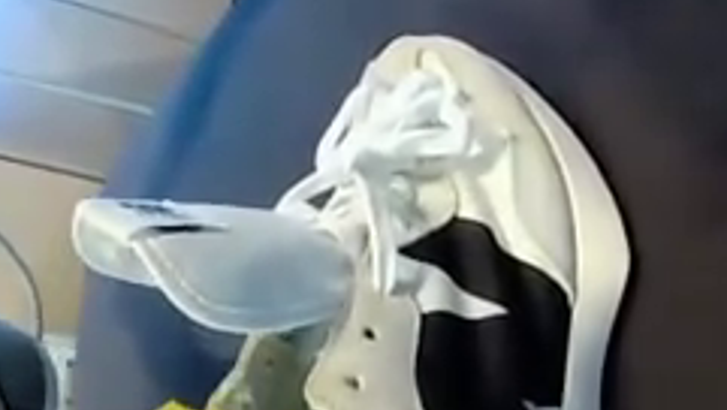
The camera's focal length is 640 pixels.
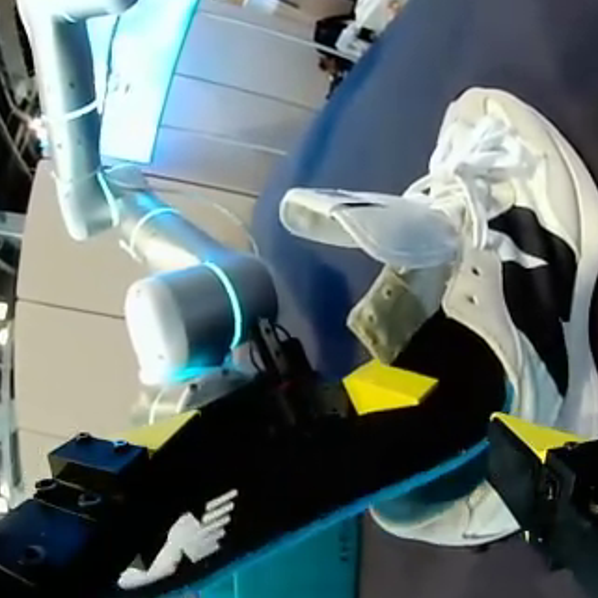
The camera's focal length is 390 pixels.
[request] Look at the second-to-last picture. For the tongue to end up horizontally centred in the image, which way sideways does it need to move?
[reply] right
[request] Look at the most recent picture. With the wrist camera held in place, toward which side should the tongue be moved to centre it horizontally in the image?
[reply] left
